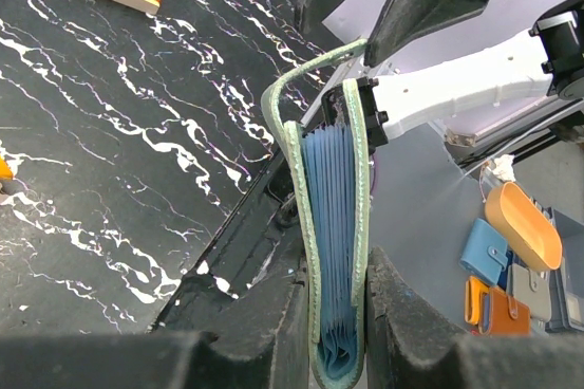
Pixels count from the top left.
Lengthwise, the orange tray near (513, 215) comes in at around 198 mm.
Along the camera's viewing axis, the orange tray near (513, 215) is 844 mm out.
